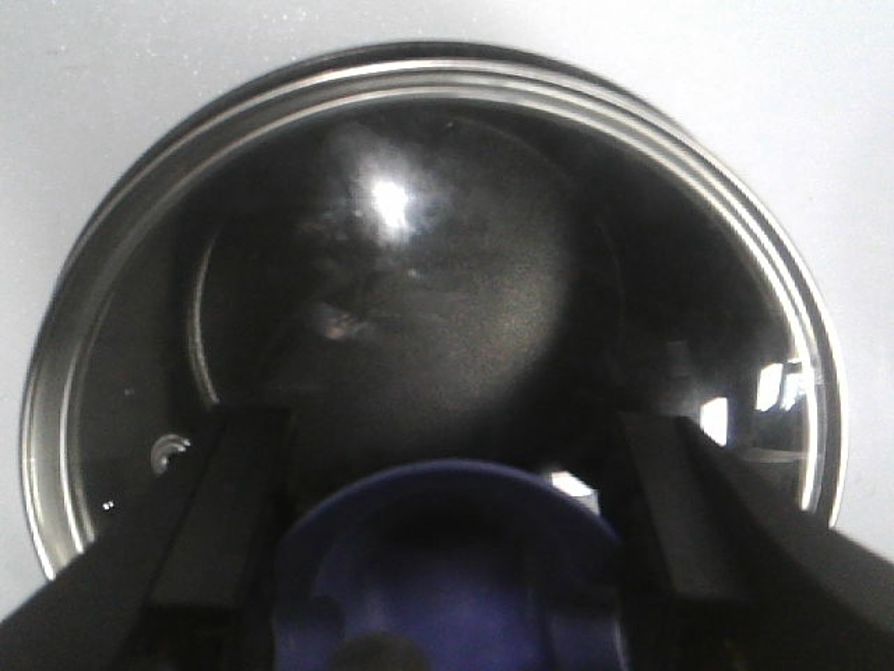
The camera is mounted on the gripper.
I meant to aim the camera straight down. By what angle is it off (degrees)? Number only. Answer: 19
